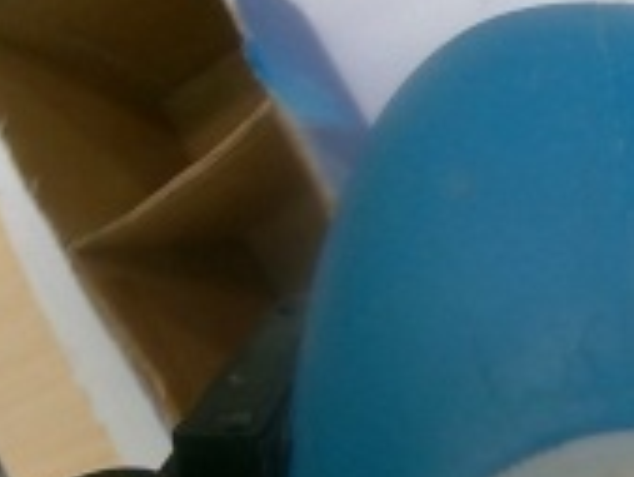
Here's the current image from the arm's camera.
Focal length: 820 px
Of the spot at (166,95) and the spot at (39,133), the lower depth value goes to the spot at (39,133).
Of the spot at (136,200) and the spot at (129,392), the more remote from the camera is the spot at (129,392).
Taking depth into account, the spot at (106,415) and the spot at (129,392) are 0.021 m apart.
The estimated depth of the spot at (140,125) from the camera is 0.453 m.
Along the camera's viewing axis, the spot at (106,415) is 0.518 m out.
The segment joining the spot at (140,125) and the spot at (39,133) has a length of 0.097 m.
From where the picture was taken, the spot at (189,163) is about 0.484 m away.
